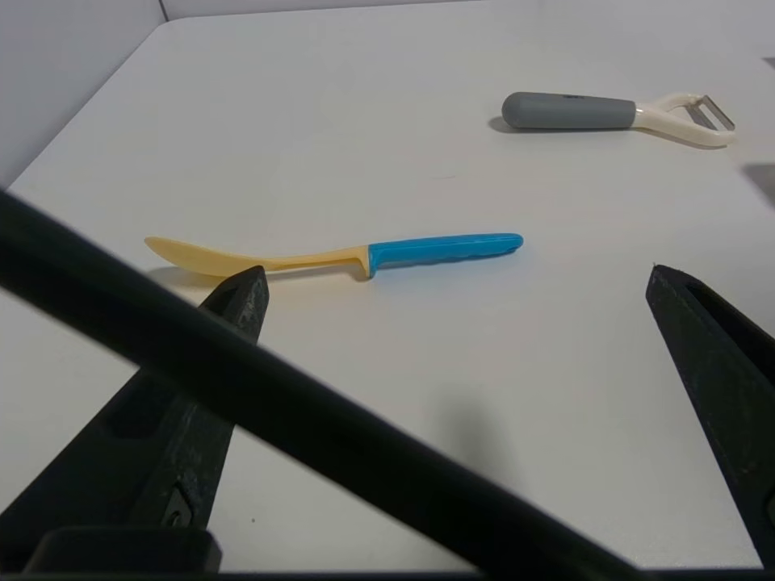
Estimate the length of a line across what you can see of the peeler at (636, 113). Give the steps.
Actual size ≈ 14.4 cm
Edge pixels: (504, 101), (732, 123)
Size in pixels = √((732 − 504)² + (123 − 101)²) = 229 px
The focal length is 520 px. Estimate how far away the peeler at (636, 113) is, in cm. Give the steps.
Distance = focal length × actual size / size in pixels = 520 × 14.4 / 229 = 32.7 cm
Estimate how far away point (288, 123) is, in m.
0.372
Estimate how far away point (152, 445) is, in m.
0.071
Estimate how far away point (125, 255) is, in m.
0.275
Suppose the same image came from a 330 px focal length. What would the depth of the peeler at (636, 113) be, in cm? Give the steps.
Distance = focal length × actual size / size in pixels = 330 × 14.4 / 229 = 20.8 cm
